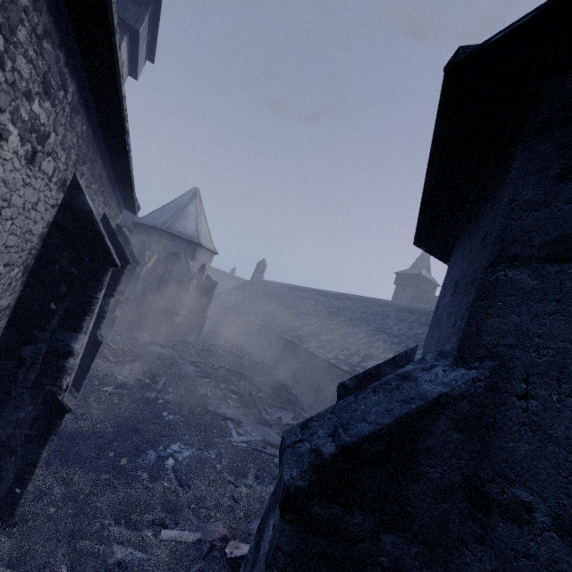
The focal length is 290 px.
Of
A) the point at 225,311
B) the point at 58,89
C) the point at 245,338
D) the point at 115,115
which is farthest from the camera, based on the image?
the point at 225,311

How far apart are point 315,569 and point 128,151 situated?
21.4 ft

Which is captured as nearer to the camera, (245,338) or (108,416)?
(108,416)

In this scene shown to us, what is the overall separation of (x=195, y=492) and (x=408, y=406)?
7.06 metres

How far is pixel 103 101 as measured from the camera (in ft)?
12.9

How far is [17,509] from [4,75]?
604 cm

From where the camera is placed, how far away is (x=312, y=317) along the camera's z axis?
2752 cm

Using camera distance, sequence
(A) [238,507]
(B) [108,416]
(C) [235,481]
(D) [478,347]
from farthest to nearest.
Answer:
1. (B) [108,416]
2. (C) [235,481]
3. (A) [238,507]
4. (D) [478,347]

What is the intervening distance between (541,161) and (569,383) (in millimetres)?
1543

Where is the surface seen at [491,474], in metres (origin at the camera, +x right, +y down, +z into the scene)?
(1.21, 1.11, 1.69)

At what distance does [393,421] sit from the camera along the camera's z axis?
1.73 meters

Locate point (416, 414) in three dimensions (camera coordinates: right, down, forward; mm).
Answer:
(796, 785, 1750)

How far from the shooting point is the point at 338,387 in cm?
541

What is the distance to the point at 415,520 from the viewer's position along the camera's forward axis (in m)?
1.71

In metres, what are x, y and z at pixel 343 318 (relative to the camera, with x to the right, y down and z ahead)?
(5.04, 2.85, 25.02)

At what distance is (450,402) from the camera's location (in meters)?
1.78

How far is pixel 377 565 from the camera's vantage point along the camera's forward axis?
5.51 ft

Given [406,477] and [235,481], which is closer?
[406,477]

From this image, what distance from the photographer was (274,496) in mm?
2109

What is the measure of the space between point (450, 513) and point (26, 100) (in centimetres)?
454

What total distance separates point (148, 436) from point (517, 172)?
9761 mm

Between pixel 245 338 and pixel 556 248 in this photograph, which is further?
pixel 245 338

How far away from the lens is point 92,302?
15.6 ft
